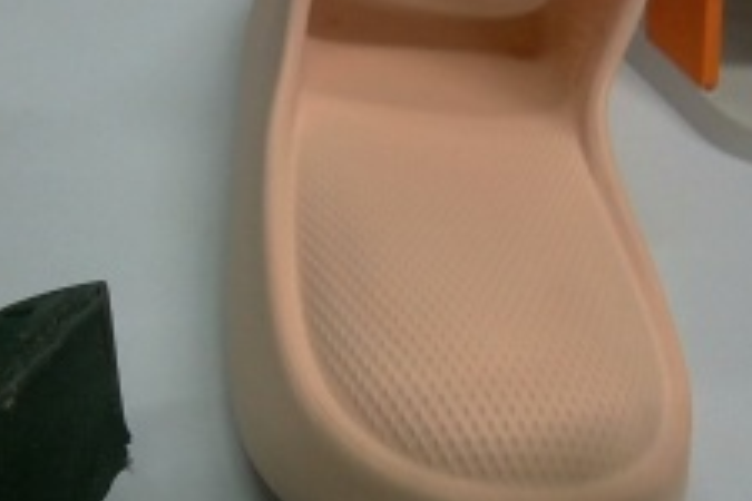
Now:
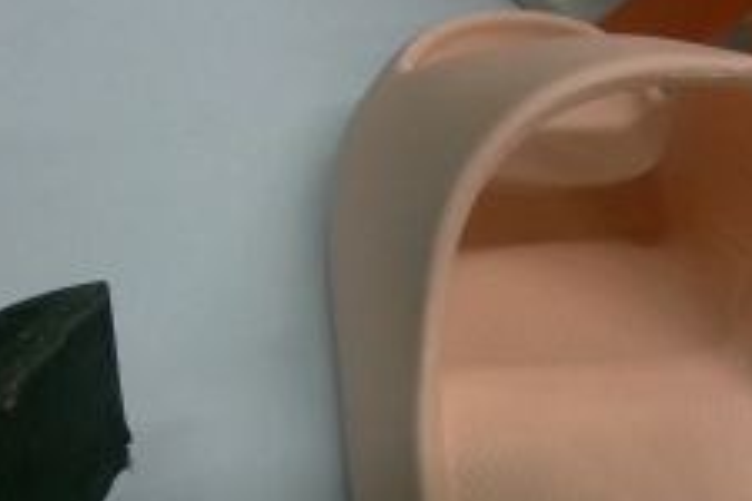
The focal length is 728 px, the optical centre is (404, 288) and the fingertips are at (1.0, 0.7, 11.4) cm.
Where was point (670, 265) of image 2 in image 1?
[536, 68]
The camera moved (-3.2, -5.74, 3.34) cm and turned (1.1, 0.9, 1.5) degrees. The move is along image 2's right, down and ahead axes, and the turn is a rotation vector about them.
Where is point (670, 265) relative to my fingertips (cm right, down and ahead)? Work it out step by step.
Same point in image 1: (536, 68)
Lens distortion: small
With the camera's turn undone = (536, 68) rotated by (-1.1, -0.9, -1.5) degrees = (518, 81)
Parallax in y = 81 - 265 = -184 px
Pixels from centre = 81 - 288 = -207 px
Depth = (focal length · move down - pixels from centre · move ahead) / parallax = (728 · (-5.74) - (-207) · 3.34) / (-184) = (-4178.72 - (-691.38)) / (-184) = -3487.34 / (-184) = 19.0 cm
Right of the camera = (x - centre x) · depth / focal length = (670 - 404) · 19.0 / 728 = 6.9 cm
Down from the camera = (y - centre y) · depth / focal length = (265 - 288) · 19.0 / 728 = -0.6 cm
From the fingertips = (right, down, depth) - fingertips = (6.9, -0.6, 19.0) - (1.0, 0.7, 11.4) = (5.9, -1.3, 7.6) cm
Between the fingers? no
